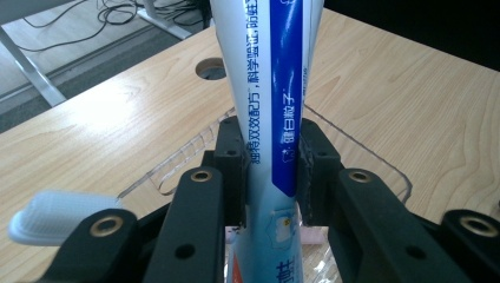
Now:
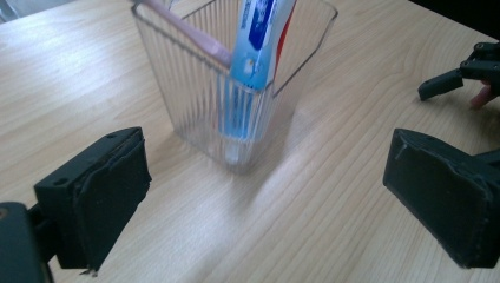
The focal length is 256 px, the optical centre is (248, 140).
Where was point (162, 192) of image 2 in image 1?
out of view
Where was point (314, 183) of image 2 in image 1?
out of view
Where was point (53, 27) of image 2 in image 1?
[39, 139]
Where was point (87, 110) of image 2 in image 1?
hidden
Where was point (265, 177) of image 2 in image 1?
out of view
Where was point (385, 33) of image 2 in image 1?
[430, 105]
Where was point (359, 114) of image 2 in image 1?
hidden
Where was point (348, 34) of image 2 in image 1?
[385, 112]
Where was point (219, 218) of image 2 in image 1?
out of view
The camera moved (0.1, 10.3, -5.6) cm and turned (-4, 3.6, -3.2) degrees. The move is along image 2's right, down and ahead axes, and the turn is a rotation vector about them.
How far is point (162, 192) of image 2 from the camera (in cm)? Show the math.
In image 1: out of view, so can't triangulate
Estimated depth ≈ 20.4 cm
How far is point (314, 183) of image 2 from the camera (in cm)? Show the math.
In image 1: out of view, so can't triangulate
Estimated depth ≈ 22.1 cm
